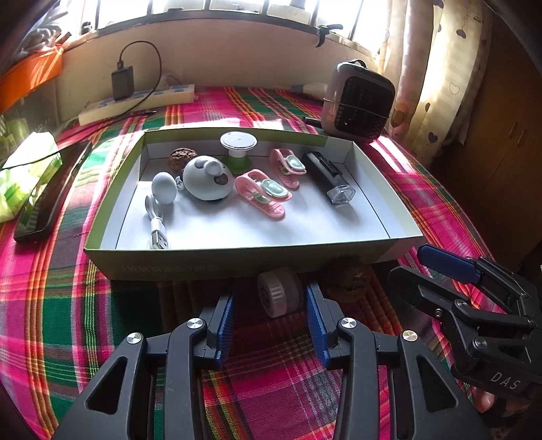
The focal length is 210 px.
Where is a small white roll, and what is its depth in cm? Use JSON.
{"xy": [279, 290], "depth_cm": 10.5}
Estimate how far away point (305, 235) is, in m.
0.164
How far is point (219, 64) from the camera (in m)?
0.379
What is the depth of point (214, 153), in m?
0.206
